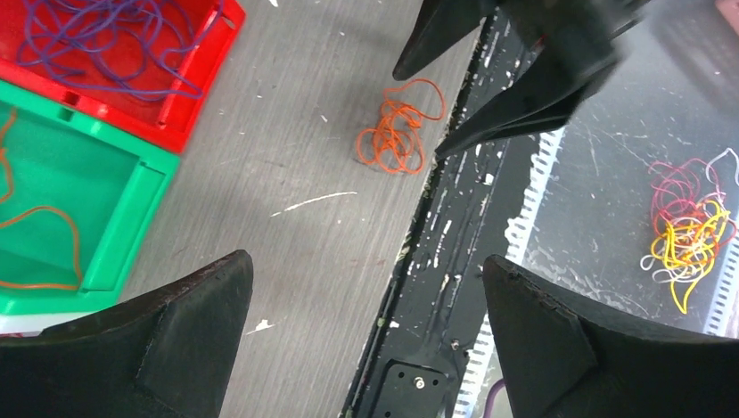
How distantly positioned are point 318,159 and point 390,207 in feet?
0.270

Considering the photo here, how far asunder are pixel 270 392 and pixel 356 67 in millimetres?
304

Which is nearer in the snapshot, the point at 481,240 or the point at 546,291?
the point at 546,291

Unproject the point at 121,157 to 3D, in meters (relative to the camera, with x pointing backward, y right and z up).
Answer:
(-0.292, -0.189, 0.039)

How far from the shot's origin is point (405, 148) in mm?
373

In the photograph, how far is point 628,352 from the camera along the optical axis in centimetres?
6.4

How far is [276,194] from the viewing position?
1.101 feet

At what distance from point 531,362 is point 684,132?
0.553 metres

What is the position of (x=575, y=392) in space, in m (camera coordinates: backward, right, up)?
(-0.081, 0.044, -0.039)

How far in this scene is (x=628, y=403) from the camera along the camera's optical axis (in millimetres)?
64

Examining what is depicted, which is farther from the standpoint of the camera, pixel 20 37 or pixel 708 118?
pixel 708 118

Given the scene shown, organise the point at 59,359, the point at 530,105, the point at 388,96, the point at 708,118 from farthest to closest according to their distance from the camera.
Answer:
the point at 708,118, the point at 388,96, the point at 530,105, the point at 59,359

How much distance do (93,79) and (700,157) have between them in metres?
0.682

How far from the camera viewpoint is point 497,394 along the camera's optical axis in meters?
0.419

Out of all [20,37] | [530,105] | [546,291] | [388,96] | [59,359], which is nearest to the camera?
[59,359]

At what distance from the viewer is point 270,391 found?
342mm

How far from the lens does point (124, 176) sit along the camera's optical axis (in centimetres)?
29.4

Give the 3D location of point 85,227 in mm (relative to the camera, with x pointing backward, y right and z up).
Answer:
(-287, -213, -14)

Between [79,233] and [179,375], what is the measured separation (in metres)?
0.258

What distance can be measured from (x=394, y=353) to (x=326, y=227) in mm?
143

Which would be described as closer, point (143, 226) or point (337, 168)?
point (143, 226)

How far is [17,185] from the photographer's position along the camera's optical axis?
0.273 meters

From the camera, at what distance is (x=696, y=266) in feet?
1.655
